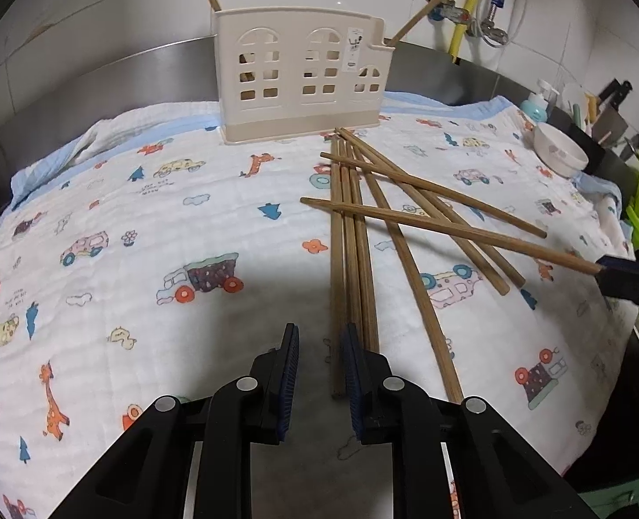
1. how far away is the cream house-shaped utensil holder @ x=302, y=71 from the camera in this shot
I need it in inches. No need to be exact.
8 in.
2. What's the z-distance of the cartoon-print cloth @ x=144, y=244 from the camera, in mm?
159 mm.
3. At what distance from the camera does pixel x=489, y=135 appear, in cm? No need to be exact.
37 cm.
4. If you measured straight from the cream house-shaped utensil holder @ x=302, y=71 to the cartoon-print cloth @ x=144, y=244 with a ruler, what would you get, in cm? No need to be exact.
21 cm.
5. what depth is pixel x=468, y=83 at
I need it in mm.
444 mm.
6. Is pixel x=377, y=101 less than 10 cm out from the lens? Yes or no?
No.
